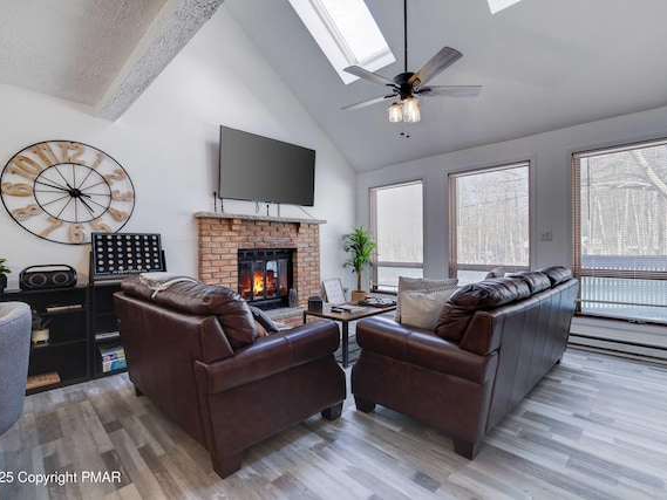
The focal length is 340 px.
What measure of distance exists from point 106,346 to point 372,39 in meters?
4.51

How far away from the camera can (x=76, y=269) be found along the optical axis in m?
3.44

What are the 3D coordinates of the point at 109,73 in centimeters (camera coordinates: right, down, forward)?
(-190, -151, 297)

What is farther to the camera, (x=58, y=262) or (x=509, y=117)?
(x=509, y=117)

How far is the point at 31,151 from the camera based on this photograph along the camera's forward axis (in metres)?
3.21

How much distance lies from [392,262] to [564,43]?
12.0ft

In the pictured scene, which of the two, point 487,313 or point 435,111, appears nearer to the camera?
point 487,313

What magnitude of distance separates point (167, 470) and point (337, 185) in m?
4.76

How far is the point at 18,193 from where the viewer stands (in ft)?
10.4

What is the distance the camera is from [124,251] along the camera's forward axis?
11.5 feet

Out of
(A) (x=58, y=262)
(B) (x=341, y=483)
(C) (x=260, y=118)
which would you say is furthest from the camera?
(C) (x=260, y=118)

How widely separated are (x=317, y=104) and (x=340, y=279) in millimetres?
2822

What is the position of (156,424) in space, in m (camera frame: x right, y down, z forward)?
(-1.15, 1.14, 2.26)

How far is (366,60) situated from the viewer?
434cm

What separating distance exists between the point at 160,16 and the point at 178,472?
8.70 feet

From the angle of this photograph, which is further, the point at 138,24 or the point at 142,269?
the point at 142,269

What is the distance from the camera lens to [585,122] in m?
3.76

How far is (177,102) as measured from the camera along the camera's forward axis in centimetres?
409

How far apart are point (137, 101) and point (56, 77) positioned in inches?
33.3

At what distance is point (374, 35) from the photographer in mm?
4159

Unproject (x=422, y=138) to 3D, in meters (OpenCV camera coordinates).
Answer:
(1.31, -1.62, 4.91)

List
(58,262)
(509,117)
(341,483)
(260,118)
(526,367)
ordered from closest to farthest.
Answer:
(341,483) → (526,367) → (58,262) → (509,117) → (260,118)

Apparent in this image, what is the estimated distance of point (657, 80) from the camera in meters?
3.14
